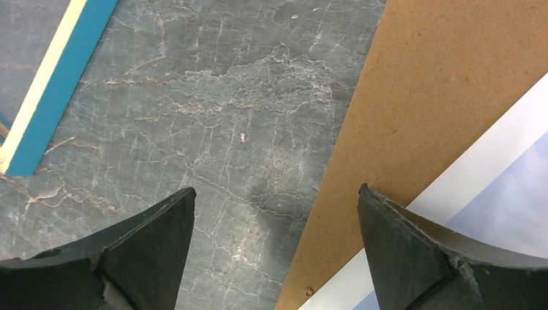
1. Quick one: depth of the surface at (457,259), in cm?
6.6
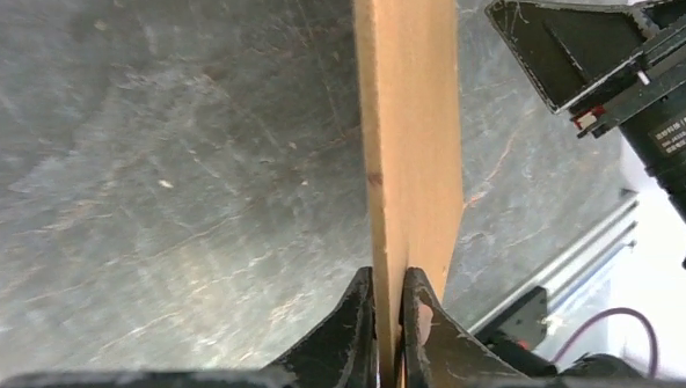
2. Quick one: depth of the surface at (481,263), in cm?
42.7
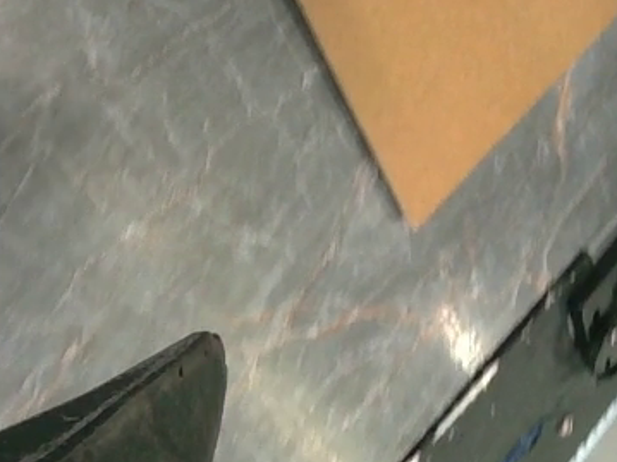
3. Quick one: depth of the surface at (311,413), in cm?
26.7
